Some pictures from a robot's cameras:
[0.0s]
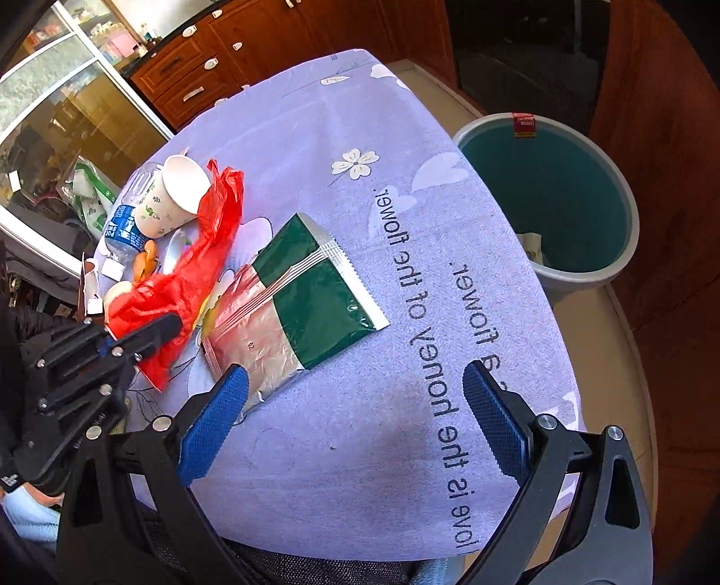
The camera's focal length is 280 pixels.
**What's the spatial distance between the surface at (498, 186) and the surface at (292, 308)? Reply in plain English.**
Straight-line distance, the surface at (498, 186) to the surface at (292, 308): 34.9 cm.

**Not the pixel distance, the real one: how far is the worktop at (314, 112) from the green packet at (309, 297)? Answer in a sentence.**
The distance separating the worktop at (314, 112) and the green packet at (309, 297) is roughly 23.6 cm.

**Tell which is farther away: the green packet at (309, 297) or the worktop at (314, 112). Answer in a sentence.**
From the camera's viewpoint, the farther of the green packet at (309, 297) and the worktop at (314, 112) is the worktop.

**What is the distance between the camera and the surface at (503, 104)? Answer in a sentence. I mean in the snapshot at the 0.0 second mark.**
Along the camera's viewing axis, the surface at (503, 104) is 59.2 cm out.

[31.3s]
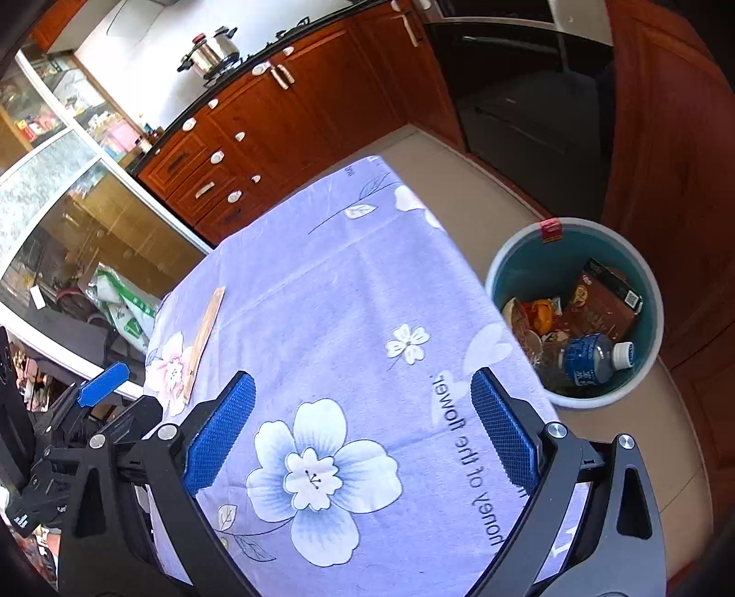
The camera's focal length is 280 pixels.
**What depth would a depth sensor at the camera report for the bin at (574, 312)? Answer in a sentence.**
The range from the camera to the bin at (574, 312) is 31.3 cm.

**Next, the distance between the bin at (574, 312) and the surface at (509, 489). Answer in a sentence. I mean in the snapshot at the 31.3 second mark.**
The vector from the bin at (574, 312) to the surface at (509, 489) has a length of 27.5 cm.

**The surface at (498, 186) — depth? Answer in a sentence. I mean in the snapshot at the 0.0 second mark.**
The distance from the camera to the surface at (498, 186) comes out to 34.7 cm.

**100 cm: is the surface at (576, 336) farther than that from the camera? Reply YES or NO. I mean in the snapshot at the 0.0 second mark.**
NO

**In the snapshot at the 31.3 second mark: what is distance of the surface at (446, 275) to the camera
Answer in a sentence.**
The surface at (446, 275) is at a depth of 26.5 cm.

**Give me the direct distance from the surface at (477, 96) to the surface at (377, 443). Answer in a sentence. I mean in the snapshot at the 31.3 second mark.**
The surface at (477, 96) and the surface at (377, 443) sit about 84.0 cm from each other.

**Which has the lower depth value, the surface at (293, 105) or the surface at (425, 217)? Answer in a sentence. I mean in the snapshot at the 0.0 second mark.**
Of the surface at (425, 217) and the surface at (293, 105), the one nearer the lens is the surface at (425, 217).

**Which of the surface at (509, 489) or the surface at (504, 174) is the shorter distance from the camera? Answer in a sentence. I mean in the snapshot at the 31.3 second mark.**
Out of the surface at (509, 489) and the surface at (504, 174), closest to the camera is the surface at (509, 489).

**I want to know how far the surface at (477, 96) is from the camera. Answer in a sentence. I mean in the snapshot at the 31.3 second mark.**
Relative to the camera, the surface at (477, 96) sits at a depth of 59.5 cm.

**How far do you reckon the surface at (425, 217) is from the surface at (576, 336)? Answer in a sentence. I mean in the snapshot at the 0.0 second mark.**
Measured point to point, the surface at (425, 217) and the surface at (576, 336) are 59.3 cm apart.

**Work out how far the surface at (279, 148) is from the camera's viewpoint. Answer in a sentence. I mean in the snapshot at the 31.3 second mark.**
The surface at (279, 148) appears at a camera distance of 114.5 cm.

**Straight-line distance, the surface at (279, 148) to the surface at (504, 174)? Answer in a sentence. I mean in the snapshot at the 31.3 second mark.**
As the crow flies, the surface at (279, 148) to the surface at (504, 174) is 97.5 cm.

